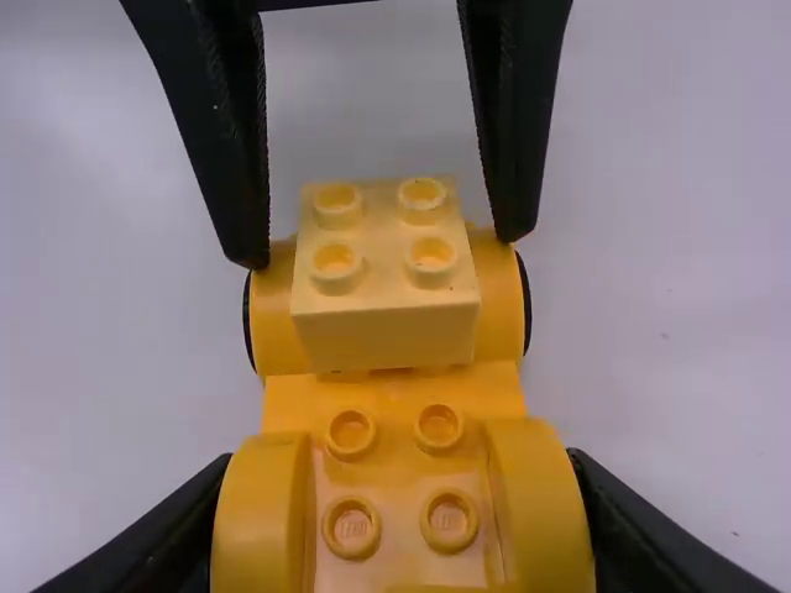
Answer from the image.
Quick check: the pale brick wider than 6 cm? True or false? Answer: false
